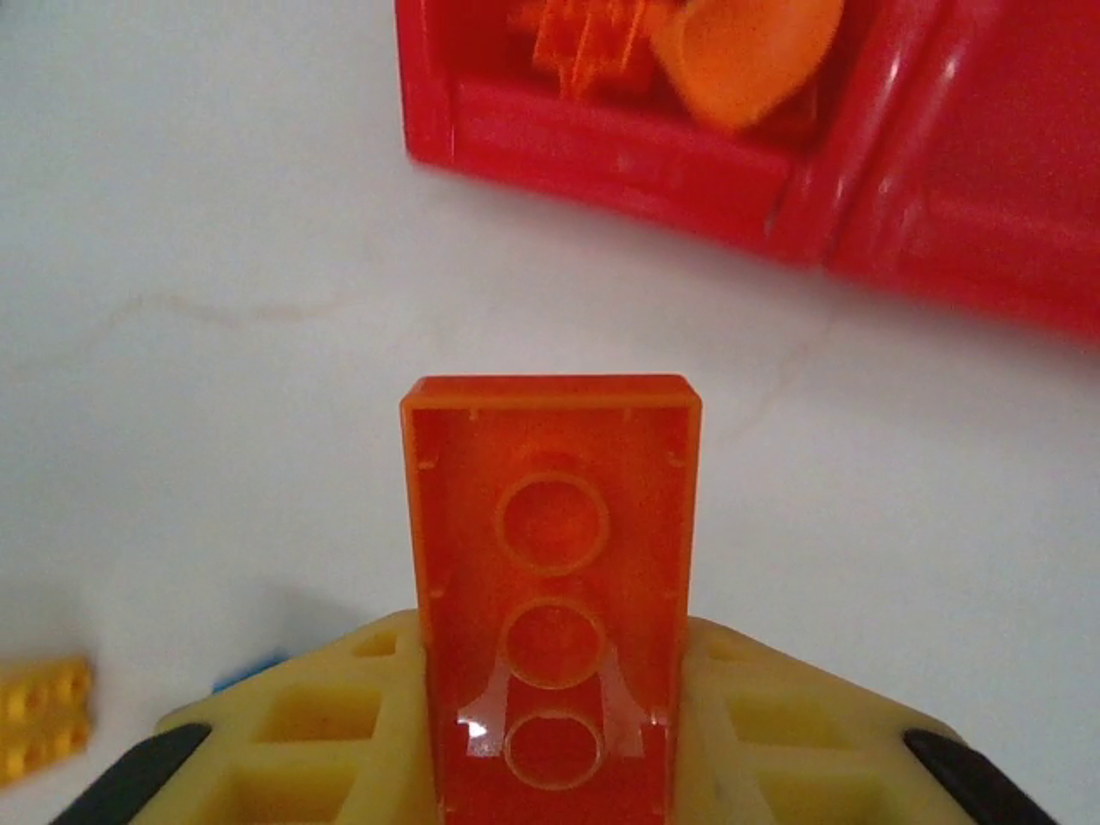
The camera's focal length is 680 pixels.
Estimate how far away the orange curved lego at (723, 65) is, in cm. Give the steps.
Real size ≈ 3.9 cm
Edge pixels: (664, 65), (817, 65)
Apparent size = 817 - 664 = 153 px
Depth = focal length * real size / apparent size = 680 * 3.9 / 153 = 17.3 cm
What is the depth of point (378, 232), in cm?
22.5
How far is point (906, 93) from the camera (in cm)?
14.2
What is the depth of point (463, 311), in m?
0.22
